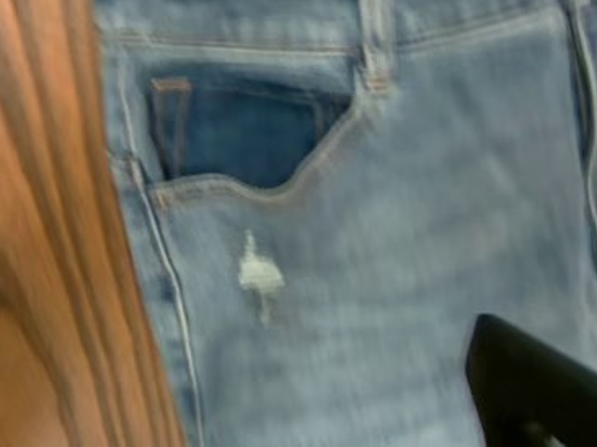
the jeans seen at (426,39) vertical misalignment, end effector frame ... 0.7 inches up
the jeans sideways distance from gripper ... 3.4 inches to the right
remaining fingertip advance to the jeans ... 6.0 inches
